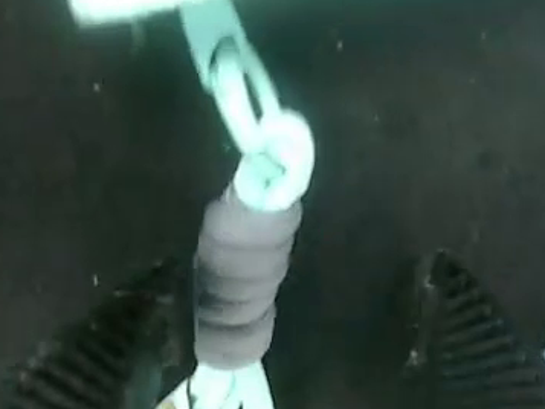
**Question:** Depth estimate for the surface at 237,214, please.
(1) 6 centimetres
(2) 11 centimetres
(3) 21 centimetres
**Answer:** (2) 11 centimetres

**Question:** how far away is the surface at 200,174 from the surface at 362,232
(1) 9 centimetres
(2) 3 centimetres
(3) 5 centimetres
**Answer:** (2) 3 centimetres

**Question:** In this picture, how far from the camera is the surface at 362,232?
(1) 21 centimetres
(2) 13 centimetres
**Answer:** (2) 13 centimetres

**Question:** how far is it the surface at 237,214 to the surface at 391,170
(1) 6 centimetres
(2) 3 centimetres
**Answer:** (2) 3 centimetres

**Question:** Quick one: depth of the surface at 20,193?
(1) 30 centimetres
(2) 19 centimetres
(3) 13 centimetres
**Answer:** (3) 13 centimetres

